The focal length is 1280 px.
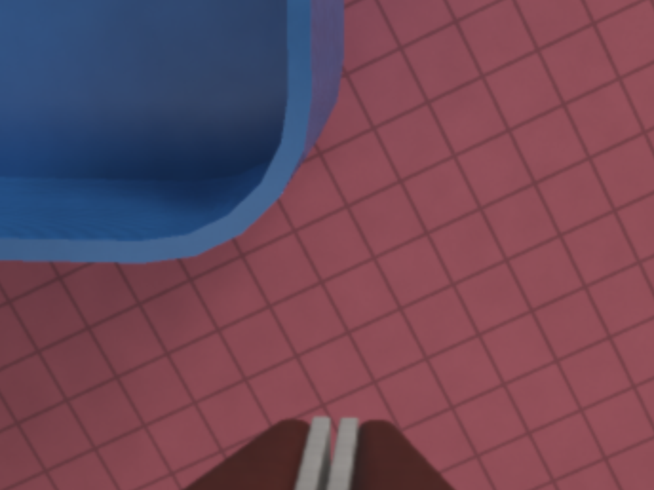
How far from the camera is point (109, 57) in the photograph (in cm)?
24.9

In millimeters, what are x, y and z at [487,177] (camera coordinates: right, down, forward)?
(32, -13, 250)

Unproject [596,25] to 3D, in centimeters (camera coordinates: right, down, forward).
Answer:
(5.1, -4.2, 23.9)

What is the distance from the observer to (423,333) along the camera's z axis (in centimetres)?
26.1

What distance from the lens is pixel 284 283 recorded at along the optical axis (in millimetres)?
261

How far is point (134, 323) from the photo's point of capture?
0.268 metres

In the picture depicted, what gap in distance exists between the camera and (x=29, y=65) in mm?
252

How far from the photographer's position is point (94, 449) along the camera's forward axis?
277mm

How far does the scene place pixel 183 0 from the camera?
24.4 centimetres

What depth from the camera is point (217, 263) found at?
0.262 meters

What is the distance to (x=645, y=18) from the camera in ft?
0.777
